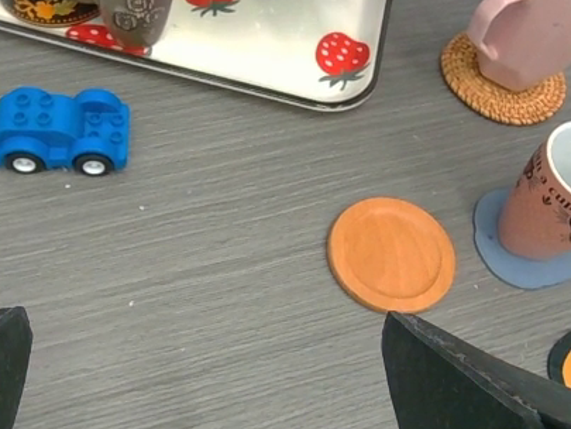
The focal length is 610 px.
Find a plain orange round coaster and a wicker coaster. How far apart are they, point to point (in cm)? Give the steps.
Plain orange round coaster: pixel (392, 254), depth ~ 42.4 cm
Wicker coaster: pixel (520, 109), depth ~ 49.6 cm
Gap across the image ~ 17.3 cm
Depth gap = 49.6 - 42.4 = 7.2 cm
Total distance = sqrt(gap across the image**2 + depth gap**2) = sqrt(17.3**2 + 7.2**2) = 18.7 cm
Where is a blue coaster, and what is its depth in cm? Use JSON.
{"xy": [525, 273], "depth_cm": 42.9}
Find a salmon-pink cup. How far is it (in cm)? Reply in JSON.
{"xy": [557, 208], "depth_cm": 37.0}
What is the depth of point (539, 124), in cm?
49.8
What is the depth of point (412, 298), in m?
0.409
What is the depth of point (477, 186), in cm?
46.4
